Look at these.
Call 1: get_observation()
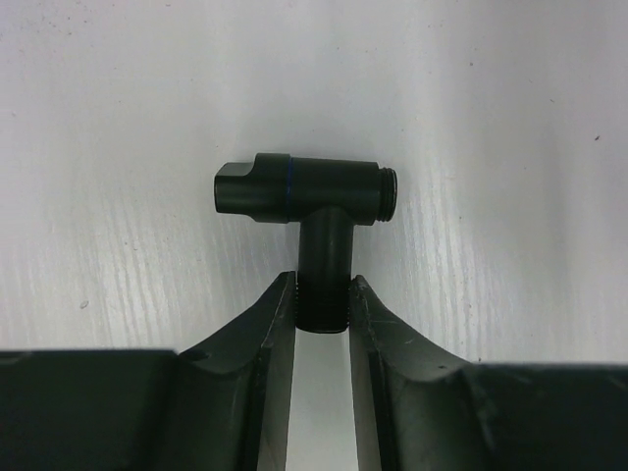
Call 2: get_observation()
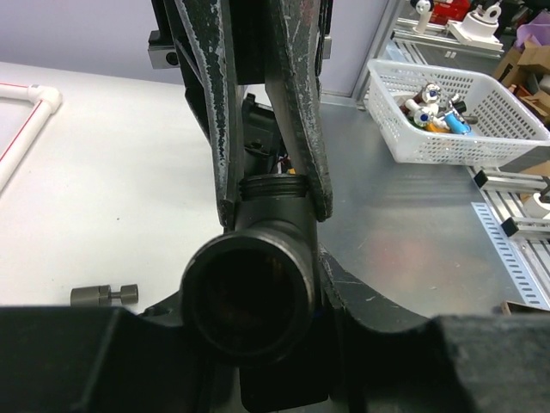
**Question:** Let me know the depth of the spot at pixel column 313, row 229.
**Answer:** 9.1 cm

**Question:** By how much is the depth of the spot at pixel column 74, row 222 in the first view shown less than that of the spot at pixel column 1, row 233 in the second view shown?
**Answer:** 28.8 cm

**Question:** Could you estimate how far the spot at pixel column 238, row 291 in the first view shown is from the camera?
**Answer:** 15.6 cm

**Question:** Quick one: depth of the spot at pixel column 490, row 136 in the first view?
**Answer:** 15.5 cm

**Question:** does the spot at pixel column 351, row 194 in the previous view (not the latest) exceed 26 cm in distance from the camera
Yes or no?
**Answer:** no

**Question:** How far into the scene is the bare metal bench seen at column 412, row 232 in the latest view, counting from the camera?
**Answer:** 57.9 cm

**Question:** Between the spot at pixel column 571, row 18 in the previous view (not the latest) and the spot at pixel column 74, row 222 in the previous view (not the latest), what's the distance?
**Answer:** 21.7 cm

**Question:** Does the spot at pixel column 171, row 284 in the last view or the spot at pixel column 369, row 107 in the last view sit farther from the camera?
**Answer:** the spot at pixel column 369, row 107 in the last view

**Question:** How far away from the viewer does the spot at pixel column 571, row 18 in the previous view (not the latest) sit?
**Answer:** 15.4 cm

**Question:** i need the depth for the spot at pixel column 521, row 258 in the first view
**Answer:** 15.8 cm

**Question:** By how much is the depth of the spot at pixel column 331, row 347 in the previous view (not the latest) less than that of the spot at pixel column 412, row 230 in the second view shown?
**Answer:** 42.6 cm

